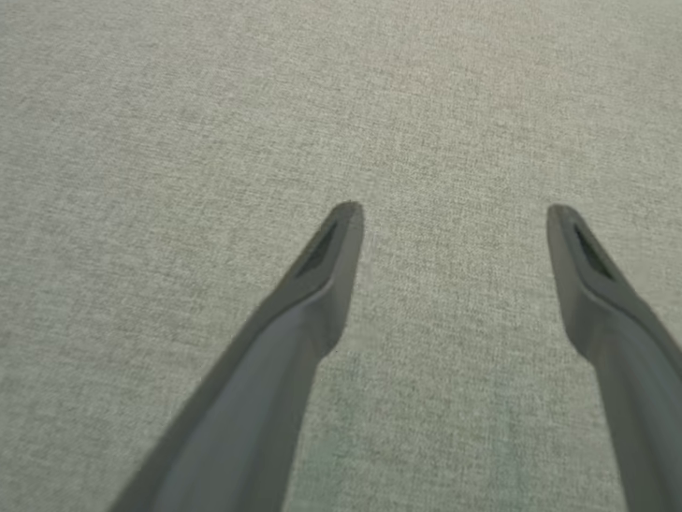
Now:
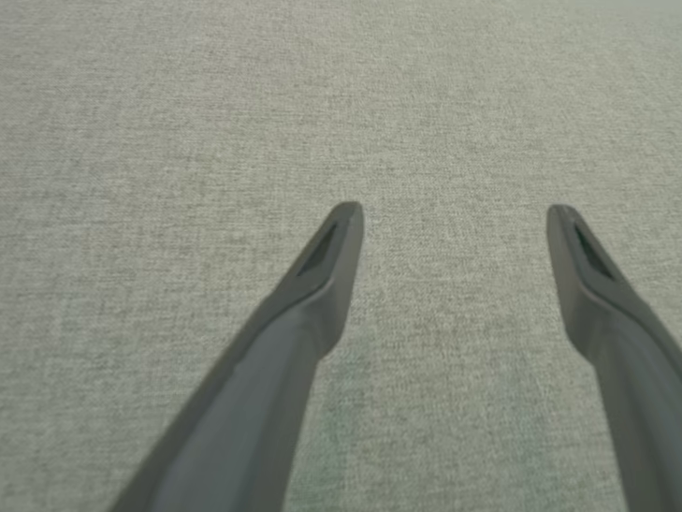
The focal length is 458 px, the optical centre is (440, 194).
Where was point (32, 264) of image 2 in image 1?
[377, 108]
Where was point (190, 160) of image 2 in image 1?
[466, 71]
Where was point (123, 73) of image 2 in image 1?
[415, 7]
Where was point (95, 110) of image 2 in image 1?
[402, 27]
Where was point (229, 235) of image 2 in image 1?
[495, 121]
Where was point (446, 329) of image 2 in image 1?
[641, 215]
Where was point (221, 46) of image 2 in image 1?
[477, 1]
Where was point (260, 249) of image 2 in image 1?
[515, 135]
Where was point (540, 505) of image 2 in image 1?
out of view
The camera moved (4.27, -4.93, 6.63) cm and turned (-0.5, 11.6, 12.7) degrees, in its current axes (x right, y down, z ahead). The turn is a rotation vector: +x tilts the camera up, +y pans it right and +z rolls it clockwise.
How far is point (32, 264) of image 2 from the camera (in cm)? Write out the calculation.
Same point in image 1: (377, 108)
Lens distortion: too large to triangulate
Depth: about 13.0 cm
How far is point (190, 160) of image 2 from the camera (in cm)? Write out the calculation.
Same point in image 1: (466, 71)
Lens distortion: small
Without the rotation = (466, 71) rotated by (0.5, -11.6, -12.7) degrees = (345, 72)
Parallax in x = 345 - 190 = 155 px
Pixels from centre = 345 - 440 = -95 px
Depth = (focal length * move right - pixels from centre * move ahead) / parallax = (458 * 4.27 - (-95) * 6.63) / 155 = (1955.66 - (-629.85)) / 155 = 2585.51 / 155 = 16.7 cm
